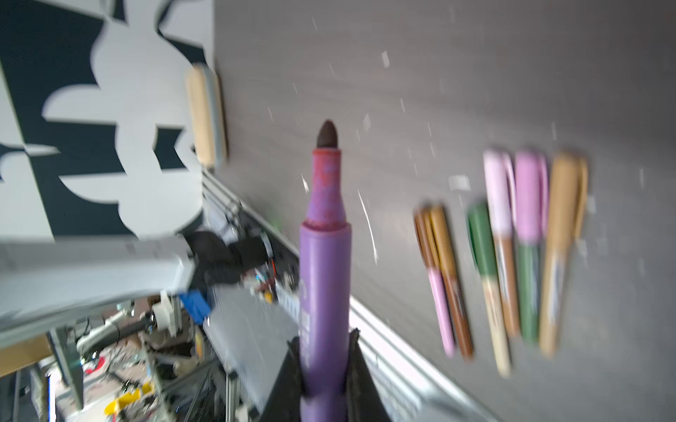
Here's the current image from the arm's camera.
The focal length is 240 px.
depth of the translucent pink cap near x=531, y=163 The translucent pink cap near x=531, y=163 sits about 16.5 cm away.
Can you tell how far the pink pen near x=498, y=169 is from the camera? Roughly 17.8 cm from the viewpoint.
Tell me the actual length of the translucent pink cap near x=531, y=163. Looks like 6.1 cm.
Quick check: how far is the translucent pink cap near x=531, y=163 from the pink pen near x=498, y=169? My estimate is 1.9 cm.
